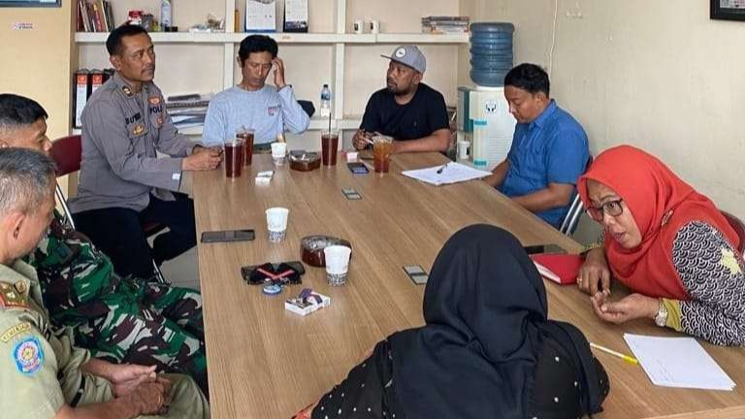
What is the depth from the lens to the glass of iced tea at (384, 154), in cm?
310.7
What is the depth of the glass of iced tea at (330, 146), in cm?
324.3
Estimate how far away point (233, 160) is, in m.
2.969
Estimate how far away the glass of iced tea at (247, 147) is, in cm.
316.2
